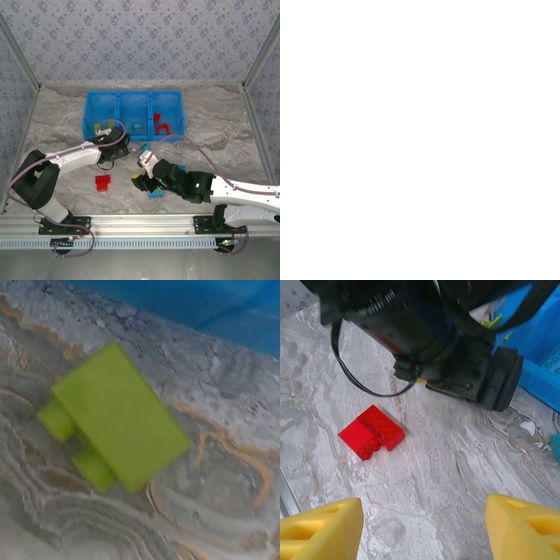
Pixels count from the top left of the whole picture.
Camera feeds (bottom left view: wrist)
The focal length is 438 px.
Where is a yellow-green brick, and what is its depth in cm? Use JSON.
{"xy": [111, 418], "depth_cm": 10.2}
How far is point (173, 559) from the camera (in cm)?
13.6
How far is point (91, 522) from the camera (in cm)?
13.3
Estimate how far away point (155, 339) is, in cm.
13.6
